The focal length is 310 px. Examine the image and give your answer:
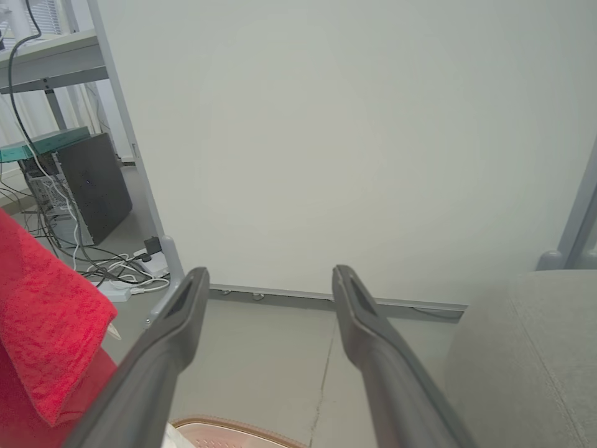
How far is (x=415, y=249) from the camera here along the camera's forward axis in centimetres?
75.1

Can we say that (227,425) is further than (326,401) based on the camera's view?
No

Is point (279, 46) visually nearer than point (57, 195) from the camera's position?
Yes

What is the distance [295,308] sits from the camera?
0.923 m

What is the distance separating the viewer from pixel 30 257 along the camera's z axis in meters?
0.153

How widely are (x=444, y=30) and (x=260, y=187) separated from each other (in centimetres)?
45.9

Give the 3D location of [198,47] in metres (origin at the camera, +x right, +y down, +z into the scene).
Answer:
(-0.208, -0.367, 0.642)

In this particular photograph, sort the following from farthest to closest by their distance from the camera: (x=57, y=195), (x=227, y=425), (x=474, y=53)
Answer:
(x=57, y=195) > (x=474, y=53) > (x=227, y=425)

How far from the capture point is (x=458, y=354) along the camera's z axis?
1.563ft

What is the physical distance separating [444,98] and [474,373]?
18.81 inches

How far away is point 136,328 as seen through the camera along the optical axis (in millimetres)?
864

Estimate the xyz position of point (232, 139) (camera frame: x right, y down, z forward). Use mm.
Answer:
(-154, -195, 713)

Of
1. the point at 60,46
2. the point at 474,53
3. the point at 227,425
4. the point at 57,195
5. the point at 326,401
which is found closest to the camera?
the point at 227,425

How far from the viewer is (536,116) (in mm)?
598

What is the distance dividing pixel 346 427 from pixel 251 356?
0.932 ft

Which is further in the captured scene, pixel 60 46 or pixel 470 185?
pixel 60 46

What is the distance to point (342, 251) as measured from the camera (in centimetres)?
78.7

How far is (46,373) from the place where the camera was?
147 millimetres

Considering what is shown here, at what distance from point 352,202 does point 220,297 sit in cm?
55.4

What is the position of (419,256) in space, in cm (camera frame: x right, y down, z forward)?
(28.7, 7.8, 75.5)

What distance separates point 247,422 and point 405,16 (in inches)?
32.54

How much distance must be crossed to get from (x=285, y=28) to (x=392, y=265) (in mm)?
568

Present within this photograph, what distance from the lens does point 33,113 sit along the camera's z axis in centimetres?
215.4
